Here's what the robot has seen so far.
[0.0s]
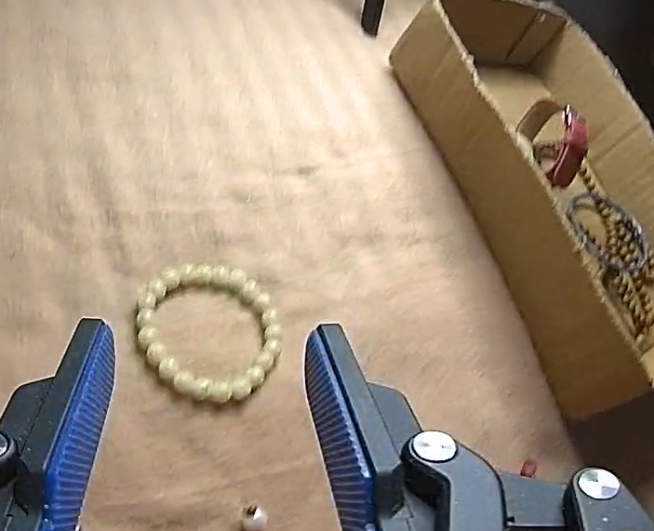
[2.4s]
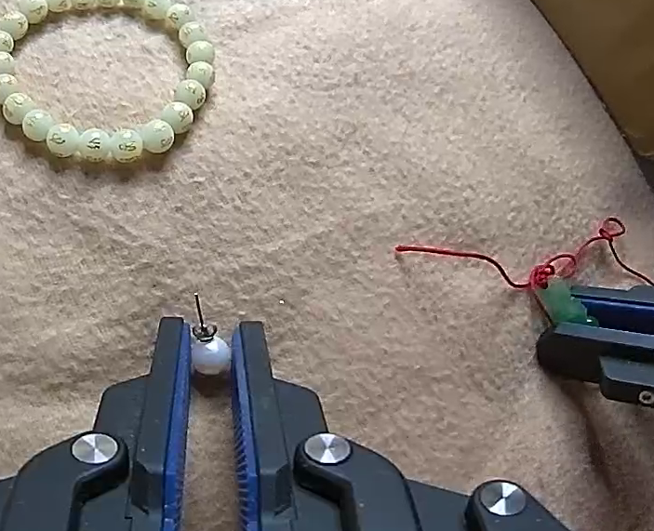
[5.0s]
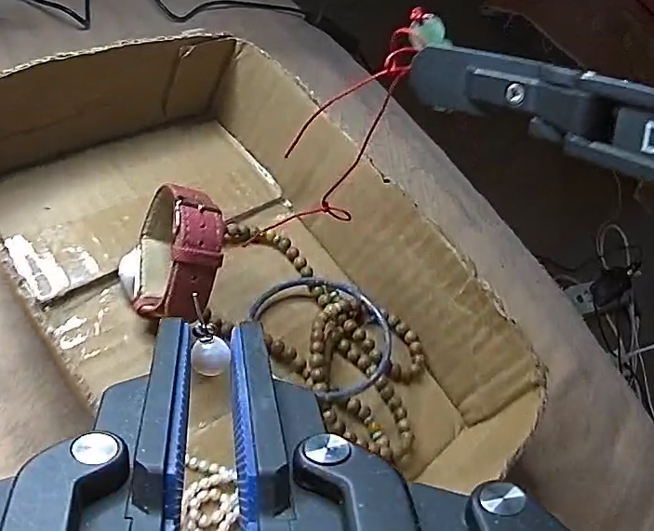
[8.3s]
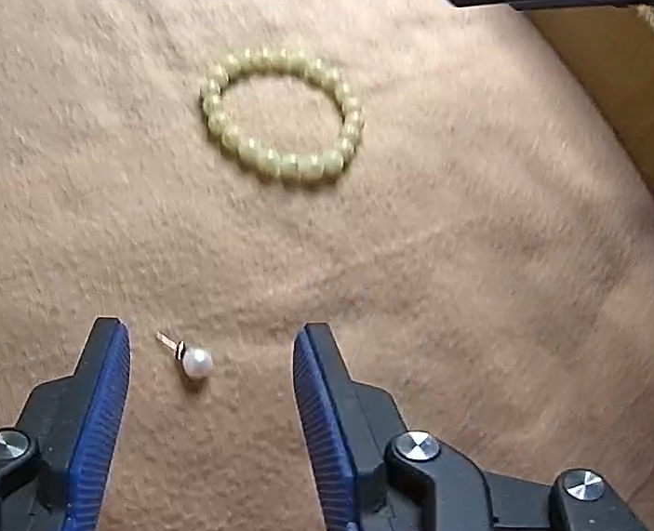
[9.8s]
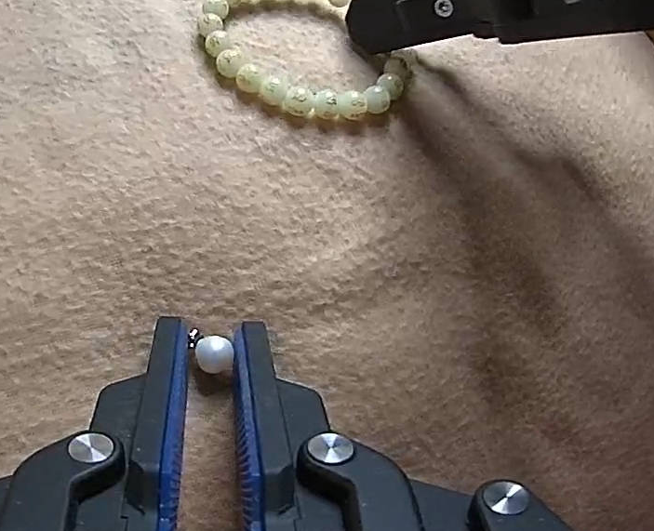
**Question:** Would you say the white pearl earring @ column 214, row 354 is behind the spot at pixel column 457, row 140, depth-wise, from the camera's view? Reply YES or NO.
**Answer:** NO

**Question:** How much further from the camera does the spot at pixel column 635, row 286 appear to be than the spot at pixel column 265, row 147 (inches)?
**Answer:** 1.0 inches

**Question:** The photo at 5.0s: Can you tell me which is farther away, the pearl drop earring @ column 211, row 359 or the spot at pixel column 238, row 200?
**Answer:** The spot at pixel column 238, row 200

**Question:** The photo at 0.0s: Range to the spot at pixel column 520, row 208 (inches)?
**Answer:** 11.4 inches

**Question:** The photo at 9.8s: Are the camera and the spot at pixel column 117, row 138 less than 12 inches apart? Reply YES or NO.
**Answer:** YES

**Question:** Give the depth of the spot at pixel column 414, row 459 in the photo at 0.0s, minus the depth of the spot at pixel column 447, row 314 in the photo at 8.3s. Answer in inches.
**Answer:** -4.6 inches

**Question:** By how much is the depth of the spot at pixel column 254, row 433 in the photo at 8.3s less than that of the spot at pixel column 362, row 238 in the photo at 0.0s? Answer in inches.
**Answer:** 5.0 inches

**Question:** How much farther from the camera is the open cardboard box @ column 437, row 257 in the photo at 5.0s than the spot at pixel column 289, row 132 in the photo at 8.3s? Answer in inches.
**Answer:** 3.1 inches

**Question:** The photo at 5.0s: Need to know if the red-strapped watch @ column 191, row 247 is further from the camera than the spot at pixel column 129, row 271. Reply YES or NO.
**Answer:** NO

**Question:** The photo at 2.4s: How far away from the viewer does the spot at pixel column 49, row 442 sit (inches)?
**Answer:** 4.3 inches

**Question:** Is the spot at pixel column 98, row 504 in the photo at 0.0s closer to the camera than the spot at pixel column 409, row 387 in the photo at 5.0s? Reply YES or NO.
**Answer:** YES

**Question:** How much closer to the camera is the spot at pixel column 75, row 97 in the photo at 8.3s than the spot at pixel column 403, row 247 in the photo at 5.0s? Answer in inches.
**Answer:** 4.4 inches

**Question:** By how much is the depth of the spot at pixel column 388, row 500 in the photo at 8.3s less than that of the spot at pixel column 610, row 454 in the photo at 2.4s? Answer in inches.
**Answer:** 3.4 inches

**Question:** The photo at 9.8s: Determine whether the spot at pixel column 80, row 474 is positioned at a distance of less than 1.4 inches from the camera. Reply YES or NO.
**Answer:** NO

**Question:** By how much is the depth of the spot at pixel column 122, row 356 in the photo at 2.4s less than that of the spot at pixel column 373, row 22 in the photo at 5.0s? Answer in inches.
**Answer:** 47.2 inches

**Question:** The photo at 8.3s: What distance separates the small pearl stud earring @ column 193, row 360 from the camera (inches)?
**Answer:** 6.3 inches

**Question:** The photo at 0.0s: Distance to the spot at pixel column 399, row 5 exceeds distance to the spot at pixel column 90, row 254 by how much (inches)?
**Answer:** 7.6 inches

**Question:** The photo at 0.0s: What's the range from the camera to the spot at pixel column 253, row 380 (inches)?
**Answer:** 8.9 inches

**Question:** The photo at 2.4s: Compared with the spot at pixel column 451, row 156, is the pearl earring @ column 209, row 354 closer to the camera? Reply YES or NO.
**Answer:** YES

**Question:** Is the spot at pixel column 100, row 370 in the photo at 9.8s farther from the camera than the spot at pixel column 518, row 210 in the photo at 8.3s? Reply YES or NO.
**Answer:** NO

